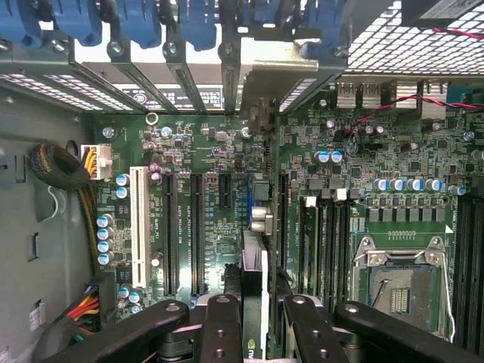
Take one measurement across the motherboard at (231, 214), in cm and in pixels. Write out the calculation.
True span ≈ 27.6 cm
Edge pixels: (97, 210), (457, 223)
Span in the image = √((457 − 97)² + (223 − 210)²) = 360 px
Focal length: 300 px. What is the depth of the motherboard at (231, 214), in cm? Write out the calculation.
Distance from the camera = focal length × true span ÷ span in the image = 300 × 27.6 ÷ 360 = 23.0 cm
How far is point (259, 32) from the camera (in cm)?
10.7
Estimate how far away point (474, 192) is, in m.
0.217
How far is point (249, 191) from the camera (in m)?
0.220
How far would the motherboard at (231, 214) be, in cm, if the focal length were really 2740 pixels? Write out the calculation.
Distance from the camera = focal length × true span ÷ span in the image = 2740 × 27.6 ÷ 360 = 210.1 cm
